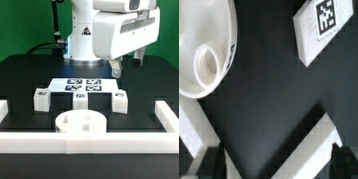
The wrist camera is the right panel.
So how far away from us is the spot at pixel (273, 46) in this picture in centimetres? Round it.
19
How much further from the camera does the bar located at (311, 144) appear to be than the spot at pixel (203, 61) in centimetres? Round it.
3
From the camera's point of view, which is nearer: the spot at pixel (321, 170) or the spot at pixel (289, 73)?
spot at pixel (289, 73)
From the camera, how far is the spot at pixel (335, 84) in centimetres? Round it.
20
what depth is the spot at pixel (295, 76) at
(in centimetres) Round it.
19
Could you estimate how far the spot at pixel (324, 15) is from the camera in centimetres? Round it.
15
